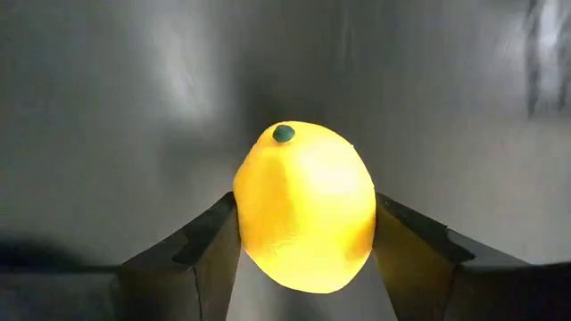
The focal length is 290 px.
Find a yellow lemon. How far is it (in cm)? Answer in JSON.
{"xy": [304, 190], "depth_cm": 9.0}
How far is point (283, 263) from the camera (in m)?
0.099
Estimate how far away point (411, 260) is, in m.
0.076
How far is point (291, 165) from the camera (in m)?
0.092
